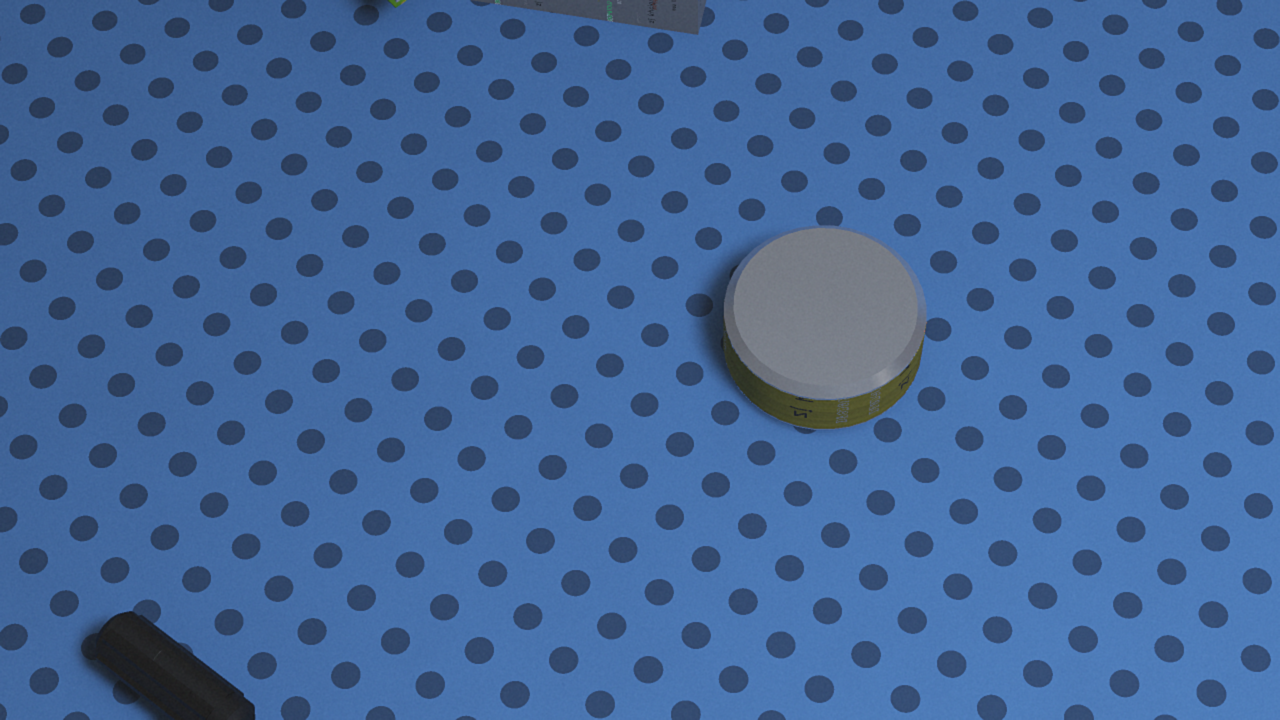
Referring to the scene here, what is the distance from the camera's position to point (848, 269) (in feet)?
3.675

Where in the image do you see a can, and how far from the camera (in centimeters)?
[824,327], 110.6 centimeters

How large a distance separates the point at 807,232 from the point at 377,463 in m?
0.206

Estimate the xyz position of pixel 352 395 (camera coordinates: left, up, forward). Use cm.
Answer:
(12.3, -1.5, 113.5)

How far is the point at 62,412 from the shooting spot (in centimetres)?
113.3

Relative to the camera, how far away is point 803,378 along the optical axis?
1.094 metres

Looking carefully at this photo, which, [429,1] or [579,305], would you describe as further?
[429,1]

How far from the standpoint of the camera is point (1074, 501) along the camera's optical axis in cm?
110.3

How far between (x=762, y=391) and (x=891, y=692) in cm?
13.7

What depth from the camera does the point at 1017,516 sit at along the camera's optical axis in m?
1.100

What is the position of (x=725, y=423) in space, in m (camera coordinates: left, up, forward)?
(-0.036, -0.027, 1.124)

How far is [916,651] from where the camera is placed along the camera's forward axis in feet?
3.513

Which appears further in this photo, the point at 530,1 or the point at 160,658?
the point at 530,1

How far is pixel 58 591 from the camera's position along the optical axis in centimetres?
109.1

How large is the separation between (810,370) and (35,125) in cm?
37.9

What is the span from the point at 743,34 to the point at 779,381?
0.205 meters

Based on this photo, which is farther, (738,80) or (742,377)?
(738,80)

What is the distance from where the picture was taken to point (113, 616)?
1.063 m
